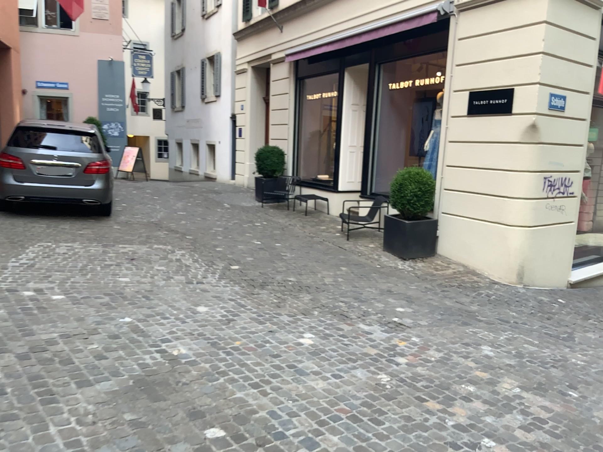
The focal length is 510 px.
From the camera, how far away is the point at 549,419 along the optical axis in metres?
3.26

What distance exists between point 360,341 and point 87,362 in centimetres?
214

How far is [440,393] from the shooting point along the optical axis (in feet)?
11.2

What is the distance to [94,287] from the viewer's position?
4.85 metres

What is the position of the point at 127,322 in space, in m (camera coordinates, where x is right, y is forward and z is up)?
(-1.32, 3.97, -0.75)

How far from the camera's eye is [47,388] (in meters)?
2.78

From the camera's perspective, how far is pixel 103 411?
2604 millimetres

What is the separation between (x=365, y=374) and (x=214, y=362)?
1.05 meters

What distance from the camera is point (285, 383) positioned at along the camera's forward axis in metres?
3.23

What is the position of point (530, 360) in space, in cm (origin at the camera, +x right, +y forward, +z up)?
(198, 430, -113)

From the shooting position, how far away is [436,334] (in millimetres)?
4719

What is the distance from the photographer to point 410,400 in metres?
3.24

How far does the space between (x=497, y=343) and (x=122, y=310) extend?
333 centimetres

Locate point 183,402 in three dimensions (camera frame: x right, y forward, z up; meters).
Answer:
(-0.62, 2.81, -0.98)

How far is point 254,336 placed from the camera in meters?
4.01
